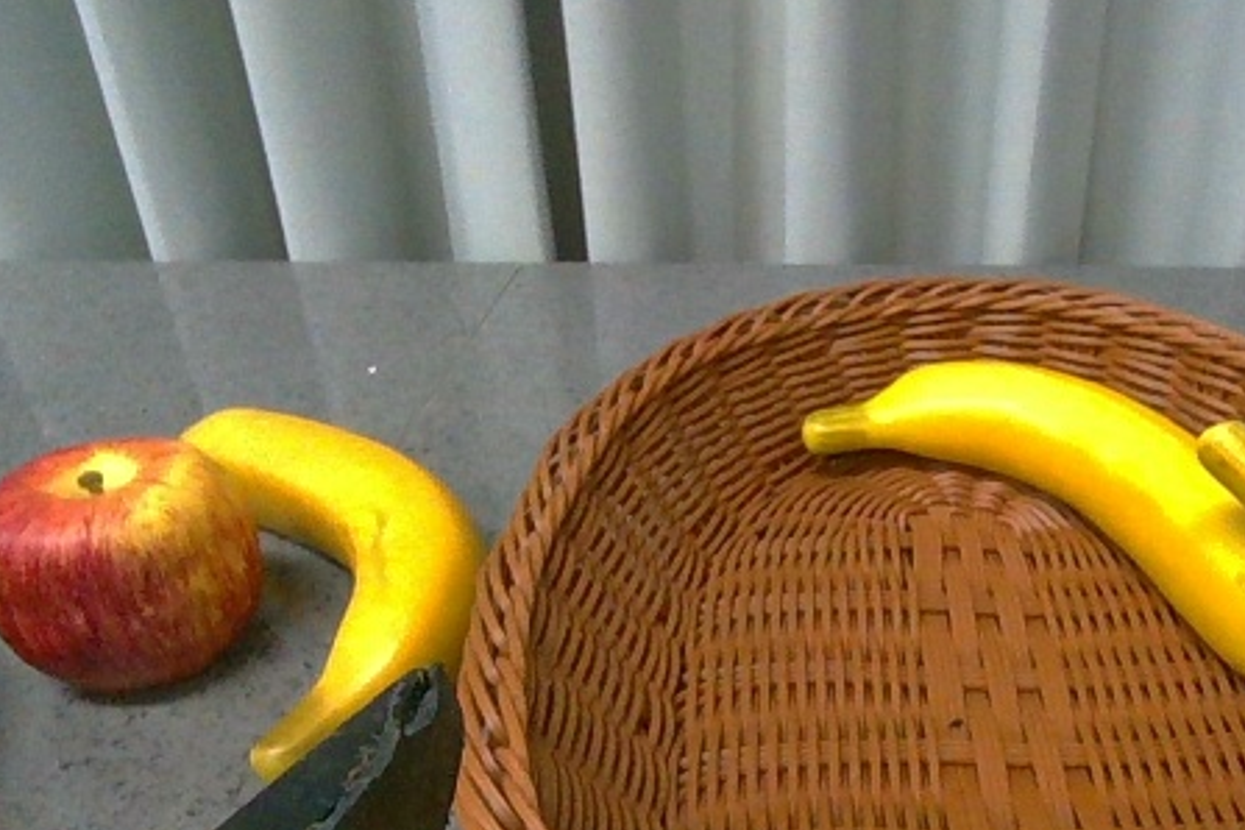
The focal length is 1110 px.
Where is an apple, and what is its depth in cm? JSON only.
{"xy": [110, 552], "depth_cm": 29.7}
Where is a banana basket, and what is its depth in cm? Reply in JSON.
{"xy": [859, 781], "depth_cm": 28.2}
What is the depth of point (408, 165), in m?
0.648
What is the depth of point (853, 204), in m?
0.632
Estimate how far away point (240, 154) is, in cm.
63.6
